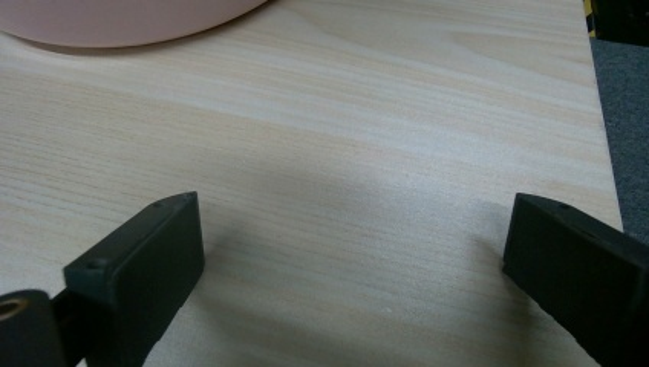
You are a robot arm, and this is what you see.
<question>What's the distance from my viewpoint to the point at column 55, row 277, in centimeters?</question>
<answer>10.0 cm.</answer>
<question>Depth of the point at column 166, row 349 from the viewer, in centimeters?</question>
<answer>9.1 cm.</answer>
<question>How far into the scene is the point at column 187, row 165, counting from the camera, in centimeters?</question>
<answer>11.8 cm.</answer>
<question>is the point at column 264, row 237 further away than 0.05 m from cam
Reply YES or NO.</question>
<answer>YES.</answer>
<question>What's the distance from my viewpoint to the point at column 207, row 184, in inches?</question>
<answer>4.5 in.</answer>
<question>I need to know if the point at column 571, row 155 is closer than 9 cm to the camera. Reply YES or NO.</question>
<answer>NO.</answer>
